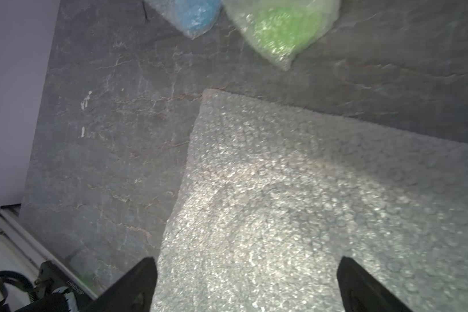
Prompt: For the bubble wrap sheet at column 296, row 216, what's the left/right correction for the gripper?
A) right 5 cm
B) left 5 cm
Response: A

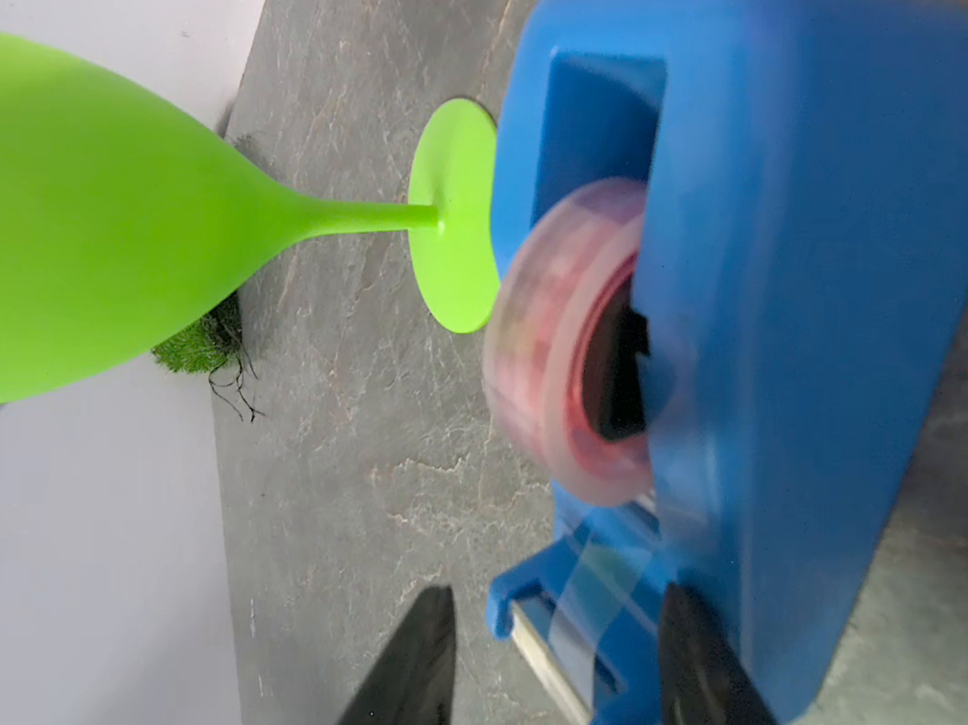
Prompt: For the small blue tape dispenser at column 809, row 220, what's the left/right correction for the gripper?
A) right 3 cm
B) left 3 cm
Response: A

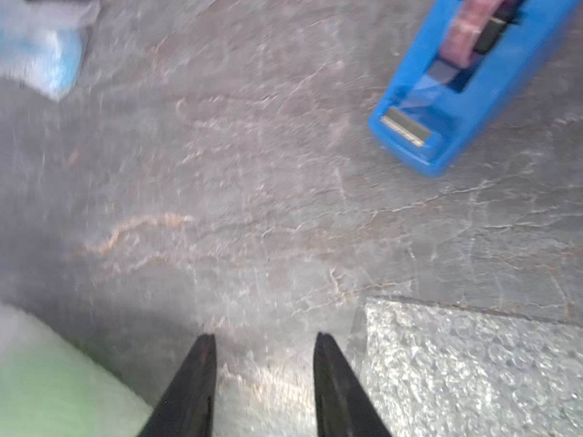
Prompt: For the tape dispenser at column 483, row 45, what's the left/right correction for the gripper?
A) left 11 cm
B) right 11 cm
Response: B

